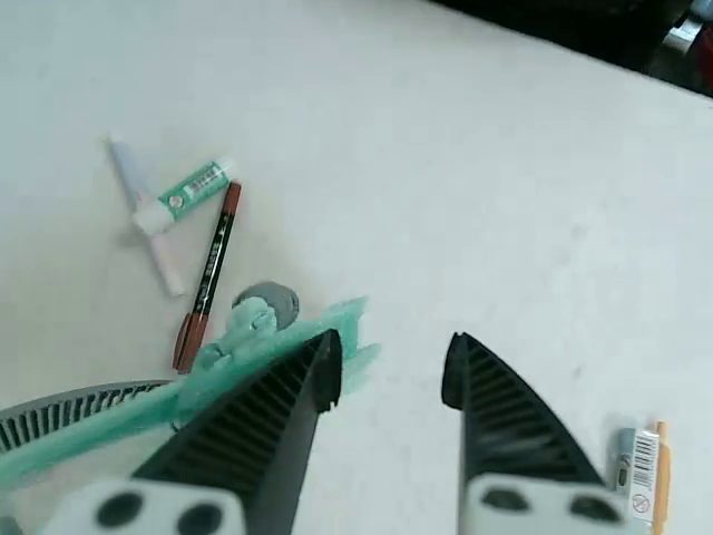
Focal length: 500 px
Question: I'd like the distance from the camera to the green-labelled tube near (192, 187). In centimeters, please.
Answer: Around 35.3 centimeters.

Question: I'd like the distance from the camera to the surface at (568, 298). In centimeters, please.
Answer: Around 35.2 centimeters.

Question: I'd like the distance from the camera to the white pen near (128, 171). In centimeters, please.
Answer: Around 36.1 centimeters.

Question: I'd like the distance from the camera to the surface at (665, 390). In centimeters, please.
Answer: Around 34.1 centimeters.

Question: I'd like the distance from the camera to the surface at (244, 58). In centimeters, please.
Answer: Around 38.6 centimeters.

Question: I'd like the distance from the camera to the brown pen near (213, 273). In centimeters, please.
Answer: Around 34.4 centimeters.

